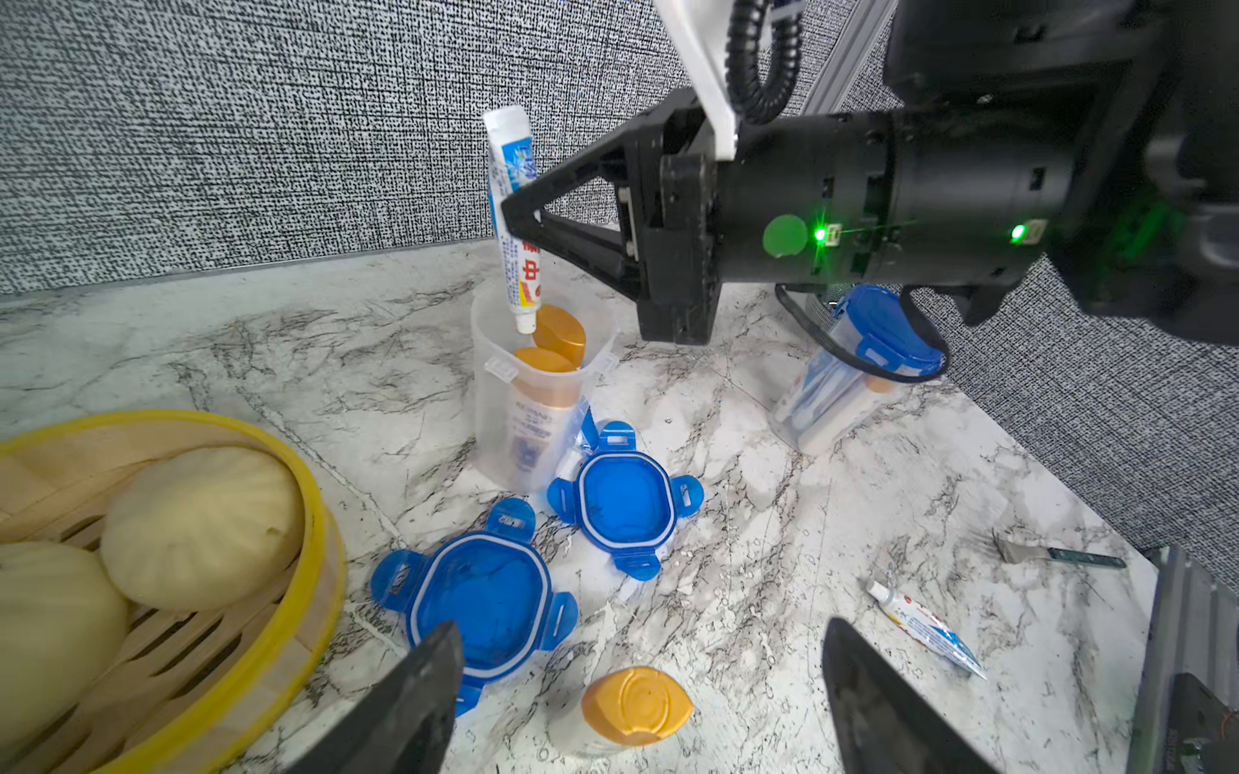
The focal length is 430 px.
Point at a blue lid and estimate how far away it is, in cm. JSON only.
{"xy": [484, 582], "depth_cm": 27.9}
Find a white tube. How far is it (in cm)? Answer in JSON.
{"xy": [513, 168], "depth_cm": 17.8}
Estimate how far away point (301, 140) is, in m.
0.37
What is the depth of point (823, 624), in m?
0.34
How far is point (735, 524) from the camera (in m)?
0.36
